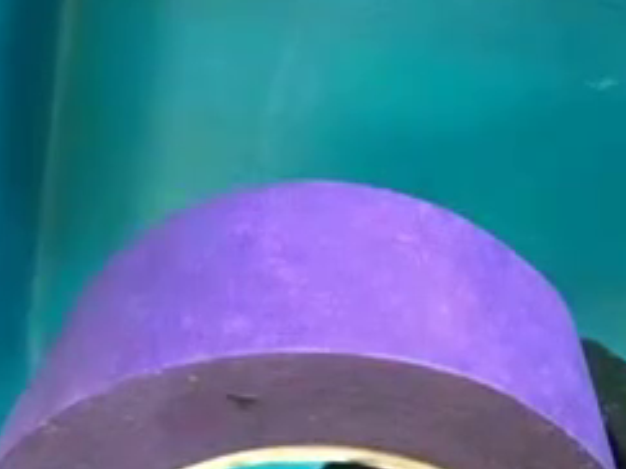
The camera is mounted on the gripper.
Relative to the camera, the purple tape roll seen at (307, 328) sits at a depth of 7cm.
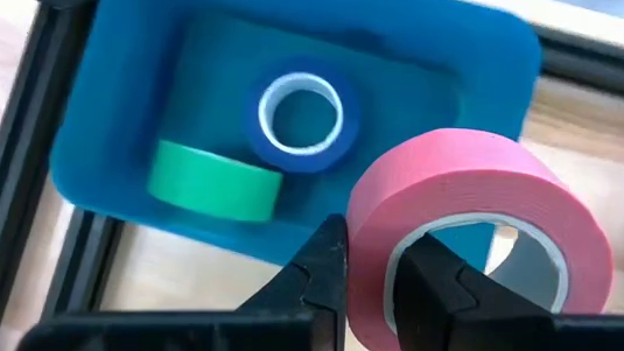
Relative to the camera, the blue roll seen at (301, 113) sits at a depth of 22cm.
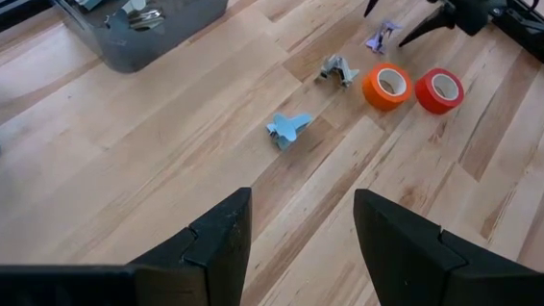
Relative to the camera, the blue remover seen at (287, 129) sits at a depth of 36cm.
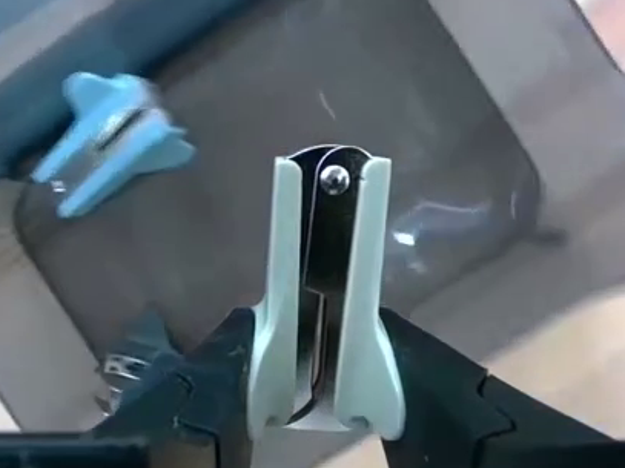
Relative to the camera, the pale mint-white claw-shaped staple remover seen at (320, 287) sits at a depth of 10cm.
